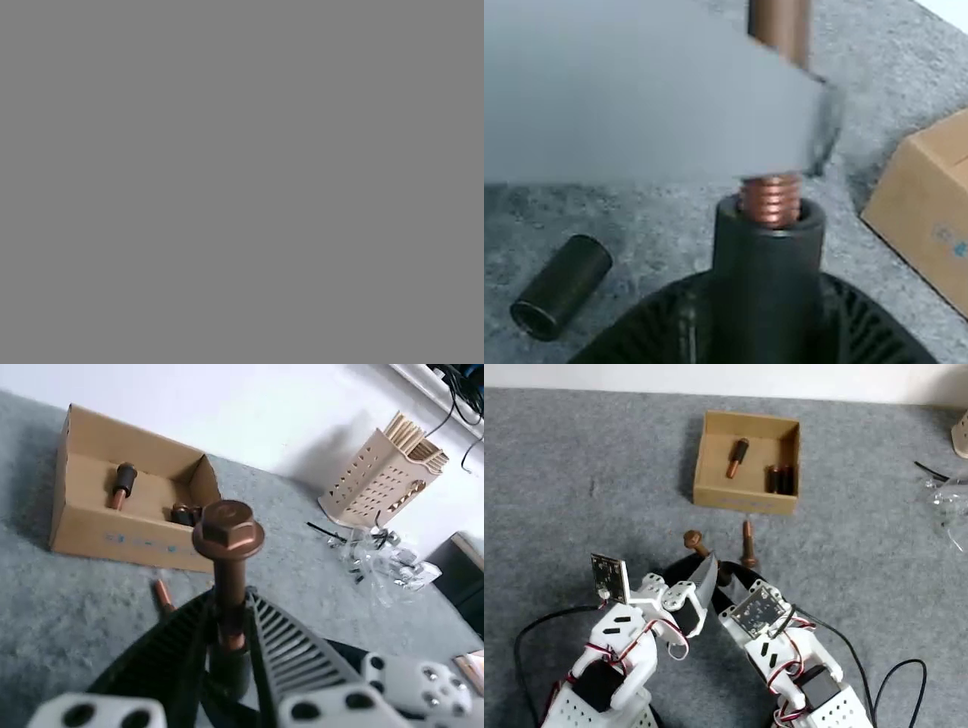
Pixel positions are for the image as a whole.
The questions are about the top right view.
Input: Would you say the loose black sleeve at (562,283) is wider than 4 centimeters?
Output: no
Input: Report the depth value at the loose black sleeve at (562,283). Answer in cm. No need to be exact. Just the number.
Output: 22
